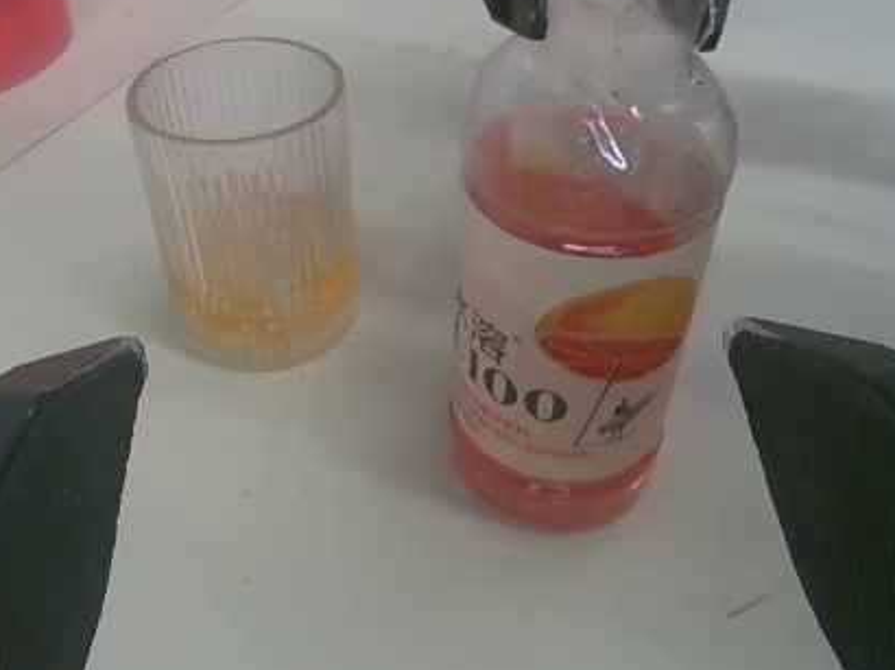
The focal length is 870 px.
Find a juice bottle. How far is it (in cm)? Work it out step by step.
Location: (601, 127)
Edges: (468, 128), (734, 149)
Apparent span = sqrt((734 - 468)^2 + (149 - 128)^2) = 267 px
Physical span ≈ 5.7 cm
Depth = focal length * physical span / apparent span = 870 * 5.7 / 267 = 18.6 cm
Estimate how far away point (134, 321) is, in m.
0.326
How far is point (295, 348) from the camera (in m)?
0.298
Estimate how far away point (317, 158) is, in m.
0.258
